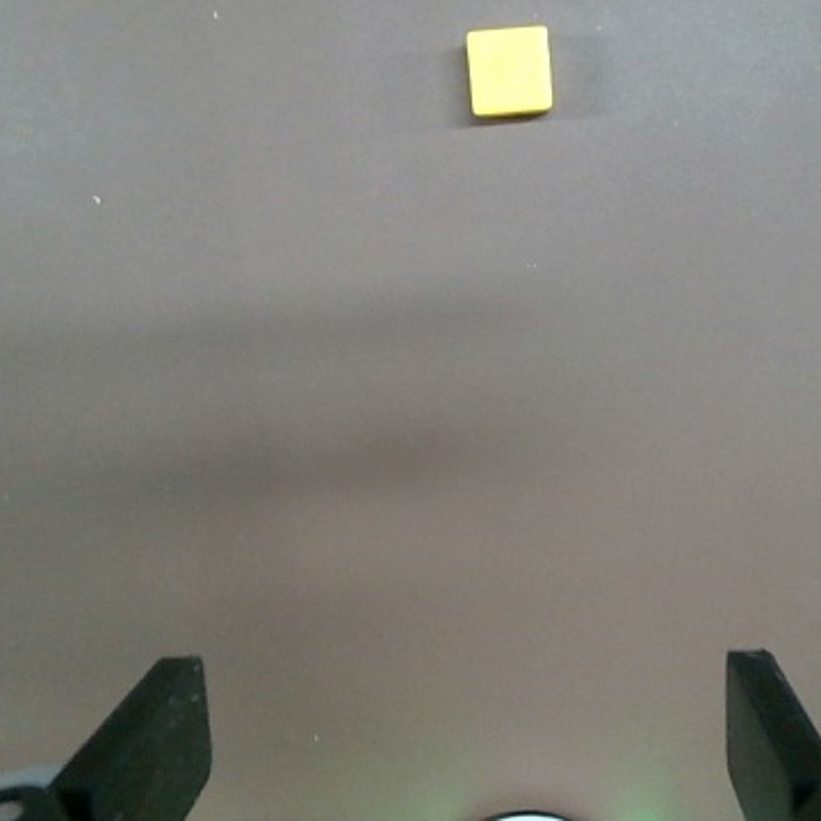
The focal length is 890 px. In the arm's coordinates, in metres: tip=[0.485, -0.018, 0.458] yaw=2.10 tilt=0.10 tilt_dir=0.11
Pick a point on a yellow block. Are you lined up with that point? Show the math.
Yellow block: pixel (507, 58)
Going straight down, the gripper lands at: (529, 295)
Error right in the picture: about -0.011 m
Error up in the picture: about 0.154 m
Picture right, in the arm's axes = (cos(yaw), sin(yaw)) = (cos(2.10), sin(2.10)) = (-0.505, 0.863)
Picture up, in the arm's axes = (-sin(yaw), cos(yaw)) = (-0.863, -0.505)
Move = error right * picture right + error up * picture up = -0.011 * (-0.505, 0.863) + 0.154 * (-0.863, -0.505) = (-0.127, -0.087) m
Goal = tip + move = (0.485, -0.018) + (-0.127, -0.087) = (0.358, -0.105) m
Distance to move = sqrt((-0.127)^2 + (-0.087)^2) = 0.154 m
Lined up (within 0.02 m)? 0.154 >= 0.02, so no
